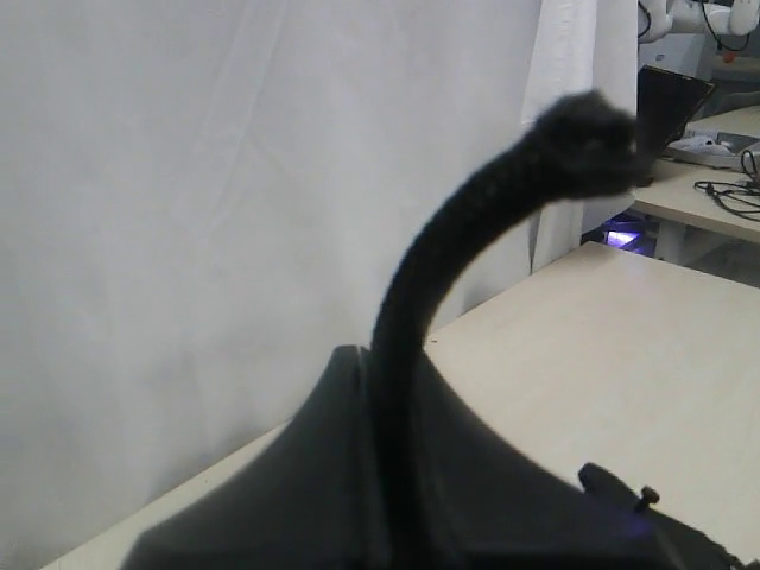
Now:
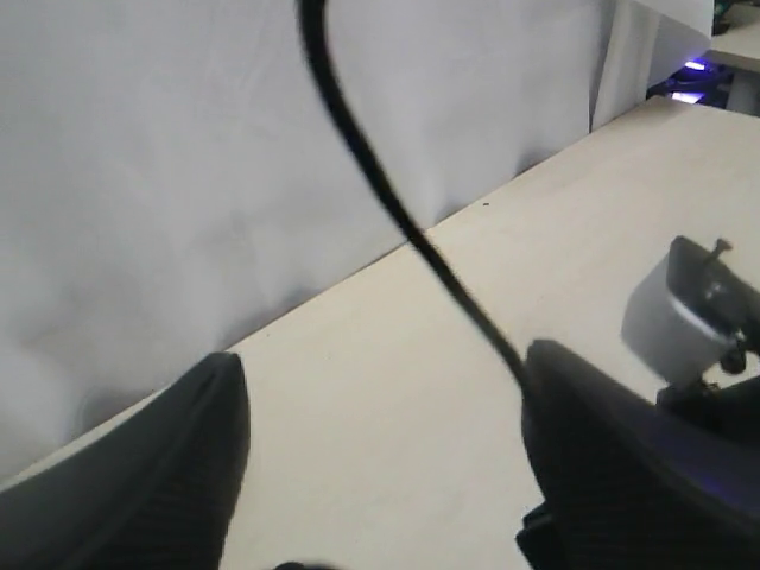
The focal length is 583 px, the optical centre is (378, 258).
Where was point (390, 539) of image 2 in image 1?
out of view
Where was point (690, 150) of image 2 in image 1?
[621, 295]
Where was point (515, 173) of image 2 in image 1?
[461, 312]
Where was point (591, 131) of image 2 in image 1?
[532, 272]
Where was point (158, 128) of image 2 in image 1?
[114, 273]
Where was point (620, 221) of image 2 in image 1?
[559, 363]
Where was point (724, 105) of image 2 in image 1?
[653, 250]
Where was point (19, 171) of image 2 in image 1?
out of view
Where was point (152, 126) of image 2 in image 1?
[108, 271]
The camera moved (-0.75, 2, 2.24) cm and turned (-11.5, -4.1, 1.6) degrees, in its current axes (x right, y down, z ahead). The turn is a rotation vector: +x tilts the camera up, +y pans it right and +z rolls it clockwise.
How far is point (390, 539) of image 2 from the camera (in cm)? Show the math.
In image 1: out of view, so can't triangulate
Estimated depth ≈ 38.1 cm
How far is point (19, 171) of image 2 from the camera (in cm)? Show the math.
In image 1: out of view, so can't triangulate
Estimated depth ≈ 37.2 cm
